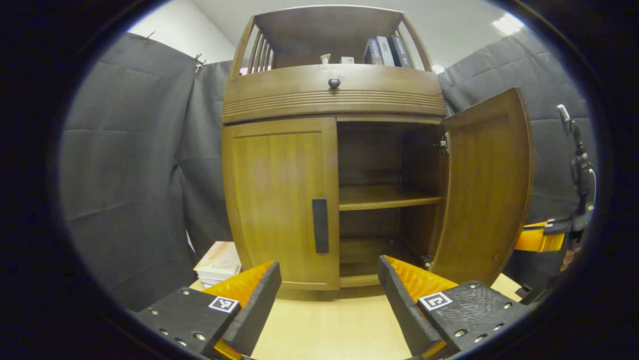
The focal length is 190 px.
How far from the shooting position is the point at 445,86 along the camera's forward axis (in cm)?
92.4

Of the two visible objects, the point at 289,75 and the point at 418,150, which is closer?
the point at 289,75

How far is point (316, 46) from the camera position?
67.0cm

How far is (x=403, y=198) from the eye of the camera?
44.9 cm

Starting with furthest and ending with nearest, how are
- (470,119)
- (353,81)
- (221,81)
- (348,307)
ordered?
(221,81) > (348,307) > (353,81) > (470,119)

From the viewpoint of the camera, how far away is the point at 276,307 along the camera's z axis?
1.553ft

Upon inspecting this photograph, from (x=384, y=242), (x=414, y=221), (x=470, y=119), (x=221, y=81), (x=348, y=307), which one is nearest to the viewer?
(x=470, y=119)

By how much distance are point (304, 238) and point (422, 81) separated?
571mm

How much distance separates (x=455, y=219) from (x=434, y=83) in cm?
41.8

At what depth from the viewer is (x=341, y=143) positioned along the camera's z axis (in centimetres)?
75.5

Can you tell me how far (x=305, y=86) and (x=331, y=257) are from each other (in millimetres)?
505

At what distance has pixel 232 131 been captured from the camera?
0.406m

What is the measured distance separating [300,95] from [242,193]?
312 millimetres

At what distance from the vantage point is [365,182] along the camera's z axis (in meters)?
0.785

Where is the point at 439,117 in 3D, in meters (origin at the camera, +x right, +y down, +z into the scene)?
(0.318, -0.187, 0.377)

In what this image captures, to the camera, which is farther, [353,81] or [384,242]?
[384,242]

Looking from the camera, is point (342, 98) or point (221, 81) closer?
point (342, 98)

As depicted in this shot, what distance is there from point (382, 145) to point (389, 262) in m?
0.713

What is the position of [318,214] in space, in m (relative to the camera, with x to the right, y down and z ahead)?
(-0.002, 0.085, 0.390)

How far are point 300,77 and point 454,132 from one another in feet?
1.373

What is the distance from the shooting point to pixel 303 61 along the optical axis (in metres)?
0.728

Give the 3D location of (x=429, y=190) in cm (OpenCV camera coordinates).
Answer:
(34.5, 3.9, 49.5)

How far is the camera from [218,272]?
0.490 metres
